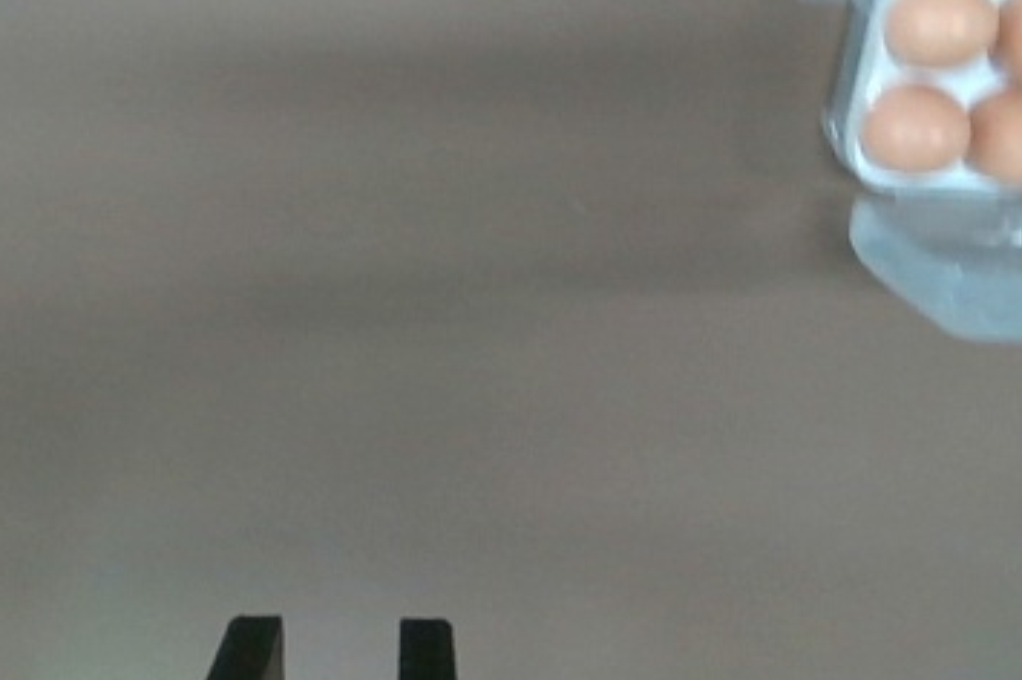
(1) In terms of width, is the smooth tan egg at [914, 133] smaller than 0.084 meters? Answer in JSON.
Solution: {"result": true}
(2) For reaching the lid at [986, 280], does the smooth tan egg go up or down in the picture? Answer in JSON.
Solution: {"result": "down"}
